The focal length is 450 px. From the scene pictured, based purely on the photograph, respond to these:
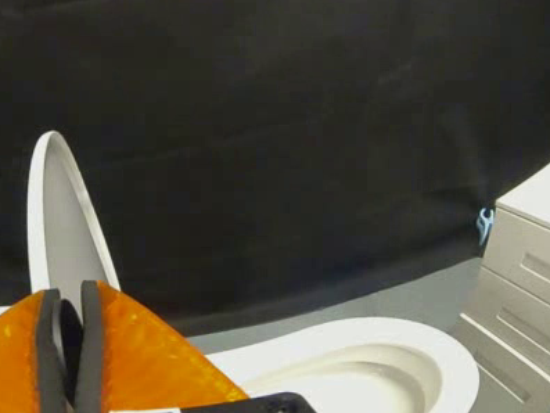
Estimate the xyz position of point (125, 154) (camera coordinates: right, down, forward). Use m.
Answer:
(-0.343, -0.136, 0.997)

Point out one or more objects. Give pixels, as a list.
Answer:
- white toilet lid (57, 209)

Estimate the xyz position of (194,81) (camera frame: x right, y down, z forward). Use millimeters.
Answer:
(-171, -316, 959)

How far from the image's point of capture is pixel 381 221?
4.566 feet

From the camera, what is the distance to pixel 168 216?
3.687 ft

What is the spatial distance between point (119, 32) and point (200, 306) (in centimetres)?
91.4

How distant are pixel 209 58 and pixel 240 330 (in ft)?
3.16

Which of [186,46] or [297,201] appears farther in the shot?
[297,201]

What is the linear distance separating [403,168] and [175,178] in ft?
2.22

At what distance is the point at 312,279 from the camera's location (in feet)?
4.66

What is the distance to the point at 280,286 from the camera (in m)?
1.39

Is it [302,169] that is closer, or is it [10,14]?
[10,14]

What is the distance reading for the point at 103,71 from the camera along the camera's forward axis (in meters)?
0.88

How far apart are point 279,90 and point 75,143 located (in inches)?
19.65

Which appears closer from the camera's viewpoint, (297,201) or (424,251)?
(297,201)

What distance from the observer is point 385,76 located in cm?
115.3

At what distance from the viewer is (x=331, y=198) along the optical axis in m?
1.27

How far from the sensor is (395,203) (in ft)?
4.51
